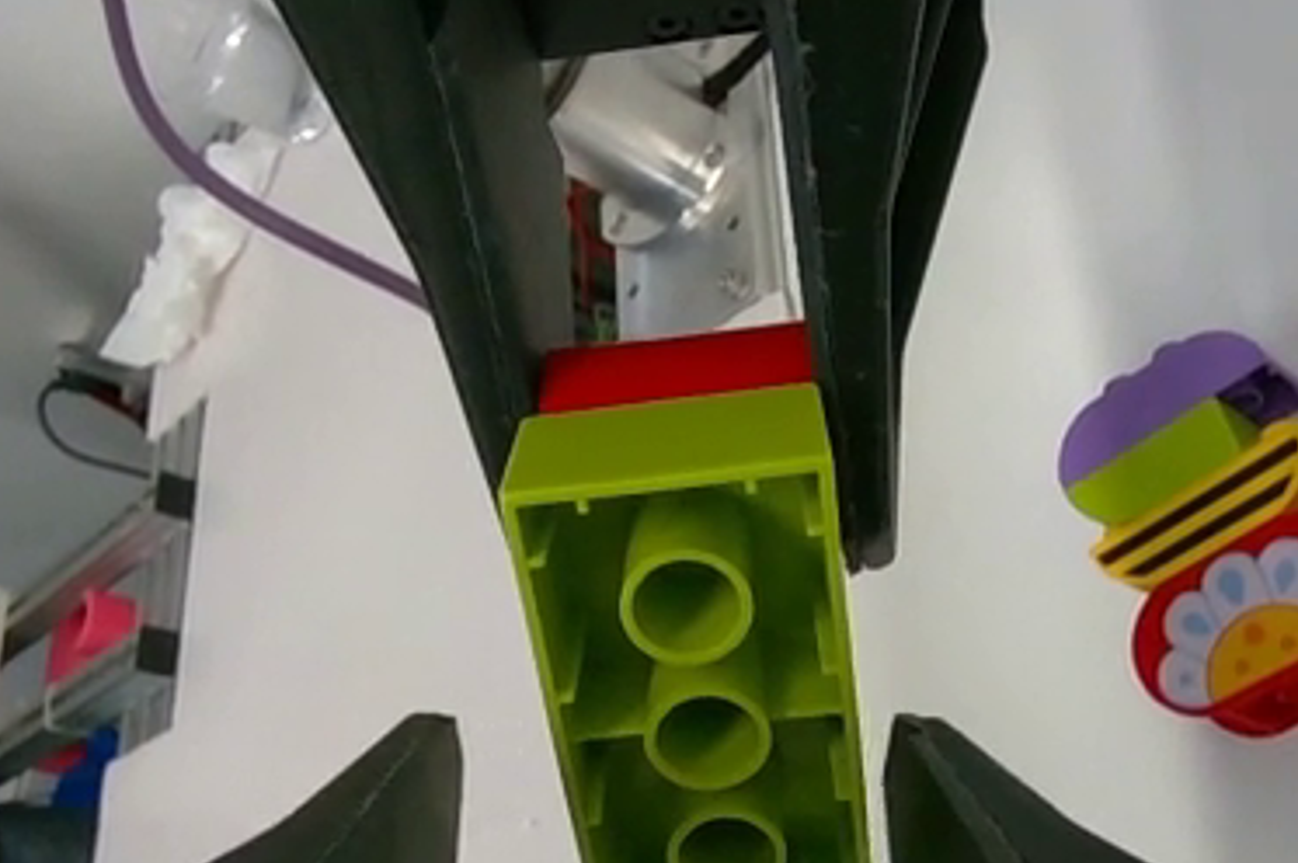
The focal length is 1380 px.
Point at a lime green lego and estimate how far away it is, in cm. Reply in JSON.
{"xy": [676, 527], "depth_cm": 13.1}
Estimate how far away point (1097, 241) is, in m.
0.426
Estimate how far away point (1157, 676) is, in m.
0.340
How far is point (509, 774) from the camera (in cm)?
57.0
